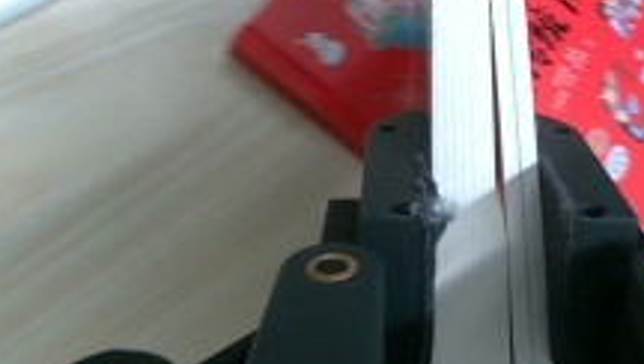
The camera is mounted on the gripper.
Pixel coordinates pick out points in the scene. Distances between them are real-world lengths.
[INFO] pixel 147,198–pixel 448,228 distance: 13.4 centimetres.
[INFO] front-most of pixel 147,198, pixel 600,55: Pixel 147,198.
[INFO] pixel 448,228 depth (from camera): 8.7 centimetres.
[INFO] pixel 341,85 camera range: 21.9 centimetres.
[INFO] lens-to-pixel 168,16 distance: 21.7 centimetres.
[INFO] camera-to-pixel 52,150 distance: 19.7 centimetres.
